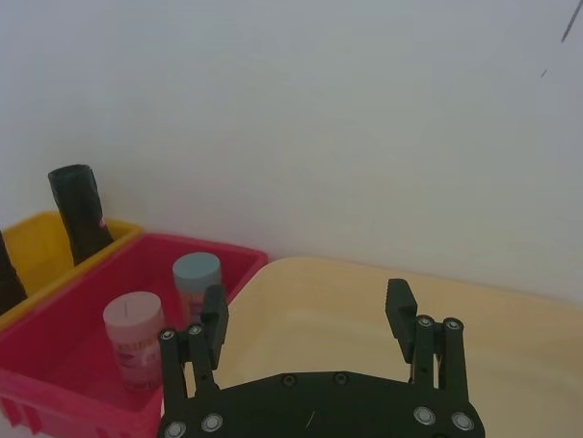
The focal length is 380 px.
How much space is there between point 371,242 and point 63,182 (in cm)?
34.5

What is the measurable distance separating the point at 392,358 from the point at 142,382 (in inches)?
9.78

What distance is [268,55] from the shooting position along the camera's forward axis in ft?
1.198

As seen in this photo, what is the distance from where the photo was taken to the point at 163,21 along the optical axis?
15.45 inches

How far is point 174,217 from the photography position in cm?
50.5

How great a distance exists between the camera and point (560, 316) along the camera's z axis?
352 millimetres

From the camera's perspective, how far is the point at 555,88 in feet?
0.939

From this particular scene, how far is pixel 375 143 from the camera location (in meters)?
0.361

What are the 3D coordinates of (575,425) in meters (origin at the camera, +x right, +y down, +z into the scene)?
(0.251, 0.183, 0.330)

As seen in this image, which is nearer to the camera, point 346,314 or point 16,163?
point 346,314

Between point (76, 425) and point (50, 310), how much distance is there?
0.124m

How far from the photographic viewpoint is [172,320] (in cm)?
43.5

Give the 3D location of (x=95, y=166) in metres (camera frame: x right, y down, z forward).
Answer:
(-0.274, -0.073, 0.528)

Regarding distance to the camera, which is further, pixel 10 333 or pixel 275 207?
pixel 275 207

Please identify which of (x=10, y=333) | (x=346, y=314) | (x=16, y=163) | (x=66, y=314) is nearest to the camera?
(x=10, y=333)

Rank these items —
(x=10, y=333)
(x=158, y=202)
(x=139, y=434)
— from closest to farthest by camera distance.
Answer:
1. (x=139, y=434)
2. (x=10, y=333)
3. (x=158, y=202)

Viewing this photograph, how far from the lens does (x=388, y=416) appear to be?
10.4cm

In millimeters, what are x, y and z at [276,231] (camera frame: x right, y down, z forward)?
(-18, 14, 452)

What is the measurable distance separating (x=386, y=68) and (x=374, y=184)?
0.360 ft

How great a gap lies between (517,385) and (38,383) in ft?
1.377

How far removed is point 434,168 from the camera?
1.146 ft

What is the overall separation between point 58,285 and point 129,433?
0.201 meters

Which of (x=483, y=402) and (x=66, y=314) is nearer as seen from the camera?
(x=483, y=402)
